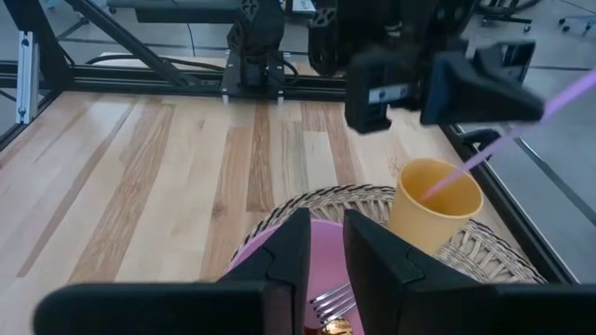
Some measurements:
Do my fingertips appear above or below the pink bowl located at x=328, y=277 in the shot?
above
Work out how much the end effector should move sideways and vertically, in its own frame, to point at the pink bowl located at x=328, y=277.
right by 1.8 cm; down by 15.2 cm
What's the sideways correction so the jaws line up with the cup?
right by 10.9 cm
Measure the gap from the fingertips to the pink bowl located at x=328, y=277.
21.4 cm
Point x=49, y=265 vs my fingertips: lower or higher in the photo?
lower
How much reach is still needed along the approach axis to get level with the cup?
15.2 cm
